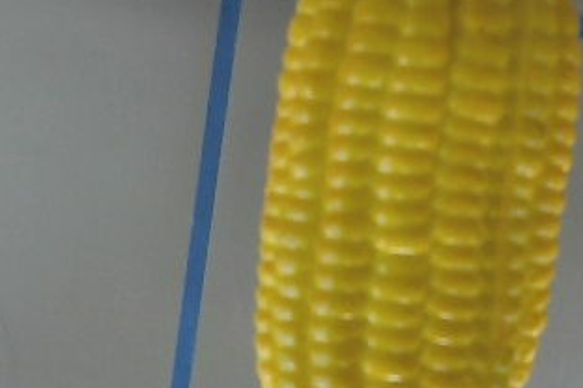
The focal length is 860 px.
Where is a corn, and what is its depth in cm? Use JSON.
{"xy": [423, 142], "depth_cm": 12.4}
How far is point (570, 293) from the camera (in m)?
0.370
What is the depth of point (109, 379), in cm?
43.6
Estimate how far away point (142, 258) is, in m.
0.421
